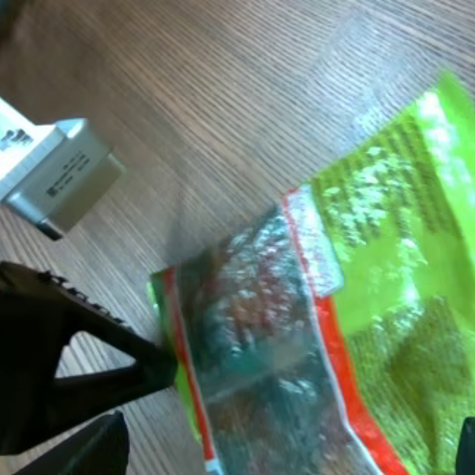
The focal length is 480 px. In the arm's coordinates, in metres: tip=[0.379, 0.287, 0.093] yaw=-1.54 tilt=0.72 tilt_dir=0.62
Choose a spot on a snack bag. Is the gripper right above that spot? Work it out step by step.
Snack bag: pixel (376, 319)
Spot straight below the gripper: (403, 393)
Offset right in the image ≈ -0.009 m
Offset up in the image ≈ 0.027 m
Image right, in the arm's axes = (cos(yaw), sin(yaw)) = (cos(-1.54), sin(-1.54)) = (0.031, -1.000)
Image up, in the arm's axes = (-sin(yaw), cos(yaw)) = (1.000, 0.031)
Move = offset right · image right + offset up · image up = -0.009 · (0.031, -1.000) + 0.027 · (1.000, 0.031) = (0.027, 0.010) m
New position = tip + move = (0.379, 0.287) + (0.027, 0.010) = (0.406, 0.297) m
Distance to move = √(0.027² + 0.010²) = 0.029 m
Lined up (within 0.02 m)? 0.029 ≥ 0.02, so no
